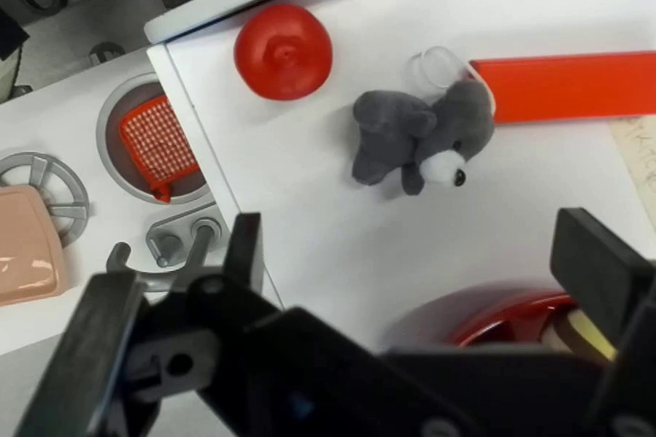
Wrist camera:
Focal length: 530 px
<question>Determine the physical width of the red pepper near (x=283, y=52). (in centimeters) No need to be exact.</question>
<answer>4 centimeters</answer>
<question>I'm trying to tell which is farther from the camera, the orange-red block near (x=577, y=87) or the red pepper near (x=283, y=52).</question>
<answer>the orange-red block</answer>
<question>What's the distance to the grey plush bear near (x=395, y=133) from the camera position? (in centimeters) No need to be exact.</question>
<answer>24 centimeters</answer>
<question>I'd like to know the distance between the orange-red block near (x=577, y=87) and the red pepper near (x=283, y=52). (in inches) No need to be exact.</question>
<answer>5 inches</answer>
